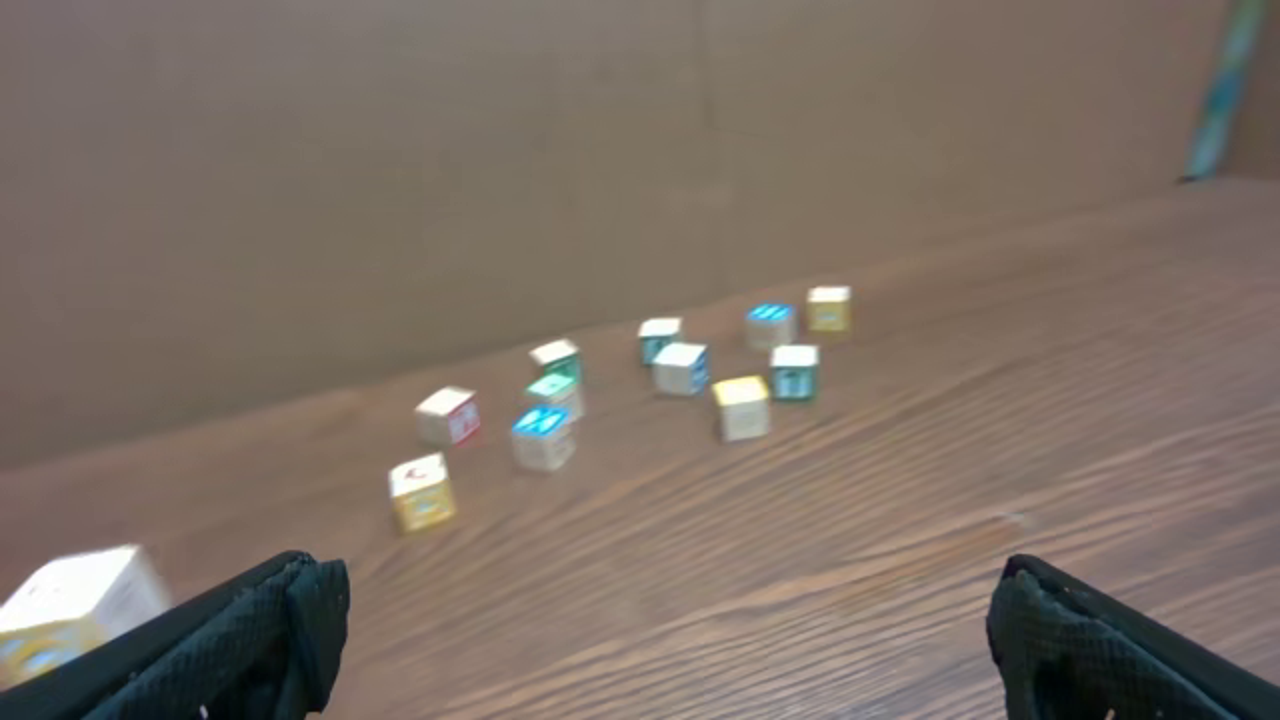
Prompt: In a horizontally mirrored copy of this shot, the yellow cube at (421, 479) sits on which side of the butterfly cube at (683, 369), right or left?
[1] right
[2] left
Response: 1

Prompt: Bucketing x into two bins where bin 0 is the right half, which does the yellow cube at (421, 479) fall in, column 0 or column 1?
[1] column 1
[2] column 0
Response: 1

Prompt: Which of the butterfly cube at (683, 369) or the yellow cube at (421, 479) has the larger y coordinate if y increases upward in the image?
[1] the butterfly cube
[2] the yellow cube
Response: 1

